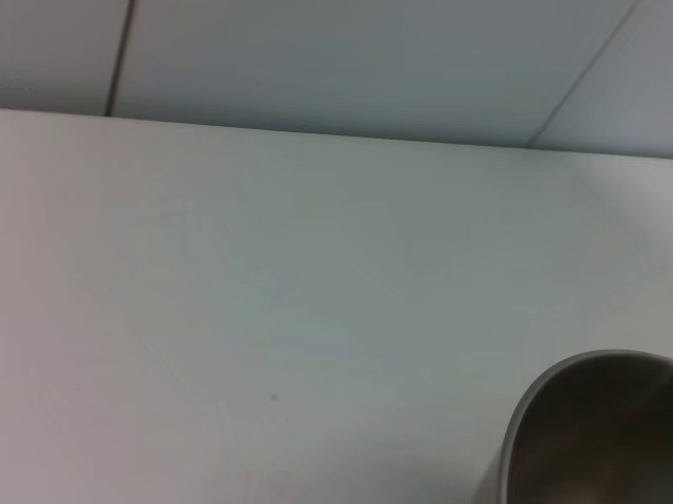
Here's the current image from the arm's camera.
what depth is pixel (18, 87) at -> ~370 mm.
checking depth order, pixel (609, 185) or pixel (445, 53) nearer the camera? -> Pixel (445, 53).
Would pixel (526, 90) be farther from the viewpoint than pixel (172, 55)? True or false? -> True.
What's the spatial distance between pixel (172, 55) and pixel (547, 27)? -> ~295 mm.
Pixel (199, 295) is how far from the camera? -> ~321 mm.
